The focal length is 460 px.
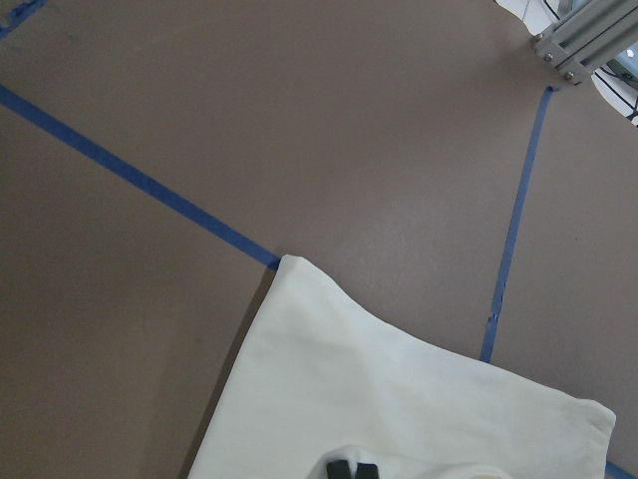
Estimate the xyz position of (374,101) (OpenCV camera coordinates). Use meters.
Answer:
(0.047, -0.120, 0.395)

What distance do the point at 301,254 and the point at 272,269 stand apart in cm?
2.4

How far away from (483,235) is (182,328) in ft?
0.855

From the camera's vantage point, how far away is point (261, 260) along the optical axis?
306mm

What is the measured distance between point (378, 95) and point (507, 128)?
0.148m

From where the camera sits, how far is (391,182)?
14.71 inches

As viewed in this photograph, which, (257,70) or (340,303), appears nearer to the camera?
(340,303)

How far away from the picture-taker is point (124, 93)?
304mm

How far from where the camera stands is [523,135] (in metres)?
0.465

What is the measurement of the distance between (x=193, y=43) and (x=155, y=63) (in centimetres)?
3.6

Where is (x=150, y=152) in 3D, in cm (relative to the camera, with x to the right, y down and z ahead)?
(-10.9, -5.8, 29.8)

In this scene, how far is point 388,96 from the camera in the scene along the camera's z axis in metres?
0.404

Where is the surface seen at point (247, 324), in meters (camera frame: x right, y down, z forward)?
(-0.045, 0.051, 0.289)

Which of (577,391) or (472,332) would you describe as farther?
(577,391)

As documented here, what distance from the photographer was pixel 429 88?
0.429 meters

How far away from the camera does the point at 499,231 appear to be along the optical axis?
40.7 cm

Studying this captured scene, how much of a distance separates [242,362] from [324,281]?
77 mm

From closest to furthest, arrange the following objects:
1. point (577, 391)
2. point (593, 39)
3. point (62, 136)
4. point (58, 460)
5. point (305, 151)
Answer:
1. point (58, 460)
2. point (62, 136)
3. point (305, 151)
4. point (577, 391)
5. point (593, 39)

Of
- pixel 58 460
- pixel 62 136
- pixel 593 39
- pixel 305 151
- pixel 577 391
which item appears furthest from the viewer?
pixel 593 39

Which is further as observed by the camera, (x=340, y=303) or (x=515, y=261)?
(x=515, y=261)

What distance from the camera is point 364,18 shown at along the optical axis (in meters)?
0.423

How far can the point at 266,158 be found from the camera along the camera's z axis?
1.094 feet

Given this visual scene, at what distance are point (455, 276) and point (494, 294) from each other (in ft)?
0.134
